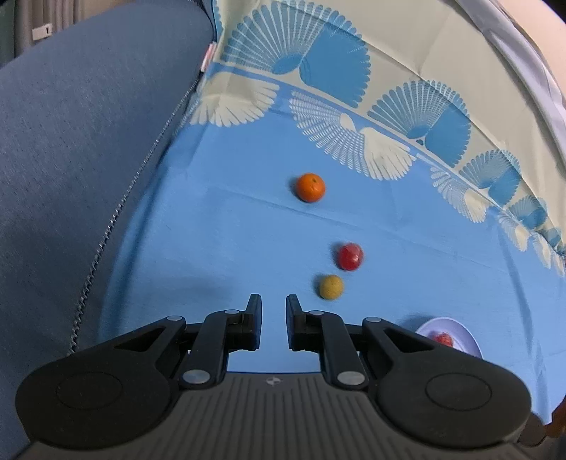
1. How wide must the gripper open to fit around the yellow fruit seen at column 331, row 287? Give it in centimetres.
3.0 centimetres
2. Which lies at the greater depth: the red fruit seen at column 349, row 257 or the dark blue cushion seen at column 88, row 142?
The red fruit
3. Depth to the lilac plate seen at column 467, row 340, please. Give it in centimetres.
28.7 centimetres
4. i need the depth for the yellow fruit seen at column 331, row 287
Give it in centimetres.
27.2 centimetres
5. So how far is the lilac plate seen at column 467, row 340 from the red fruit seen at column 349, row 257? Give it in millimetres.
232 millimetres
